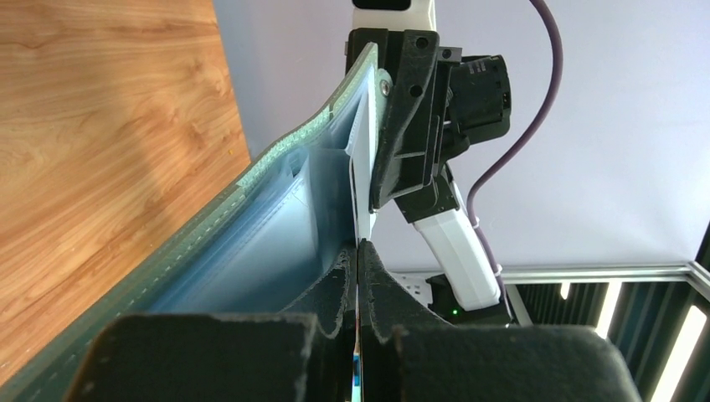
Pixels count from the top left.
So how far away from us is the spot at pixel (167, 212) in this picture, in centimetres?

45.1

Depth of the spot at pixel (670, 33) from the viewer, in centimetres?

59.3

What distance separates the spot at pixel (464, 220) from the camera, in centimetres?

39.8

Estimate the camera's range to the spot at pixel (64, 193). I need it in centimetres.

31.3

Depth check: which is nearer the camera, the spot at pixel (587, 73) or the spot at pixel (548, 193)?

spot at pixel (587, 73)

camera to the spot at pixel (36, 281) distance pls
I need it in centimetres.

28.6

